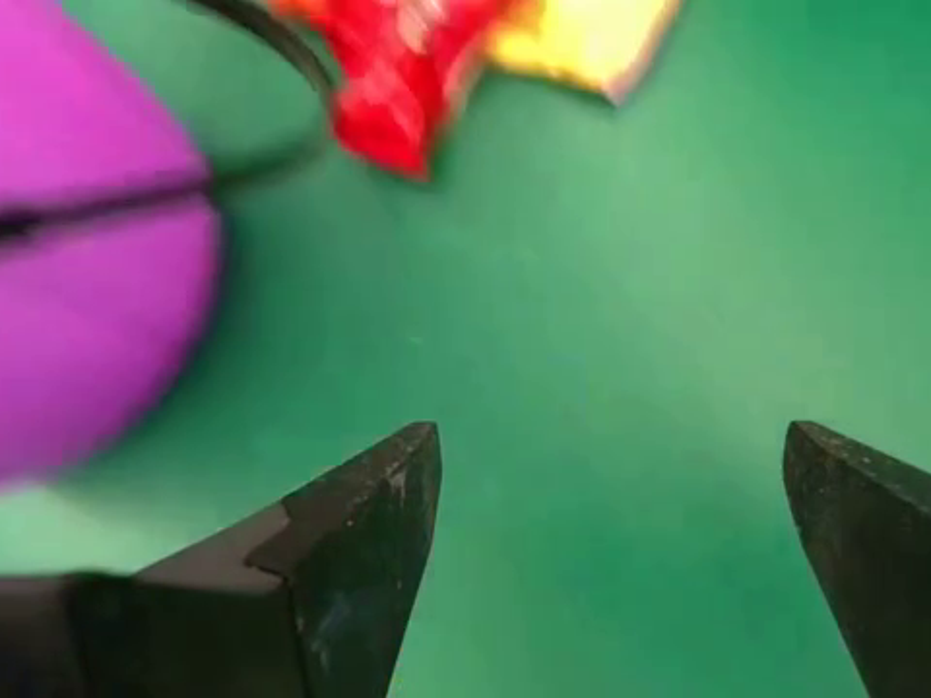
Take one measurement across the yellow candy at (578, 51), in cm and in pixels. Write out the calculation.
Real size ≈ 5.4 cm
Edges: (489, 51), (654, 51)
Size in the image = 654 − 489 = 165 px
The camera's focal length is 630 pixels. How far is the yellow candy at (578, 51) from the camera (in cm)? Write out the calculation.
Distance = focal length × real size / size in the image = 630 × 5.4 / 165 = 20.6 cm
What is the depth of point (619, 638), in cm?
16.4
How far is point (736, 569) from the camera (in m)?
0.162
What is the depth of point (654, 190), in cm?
19.4
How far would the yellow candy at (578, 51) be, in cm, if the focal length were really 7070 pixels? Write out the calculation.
Distance = focal length × real size / size in the image = 7070 × 5.4 / 165 = 231.4 cm
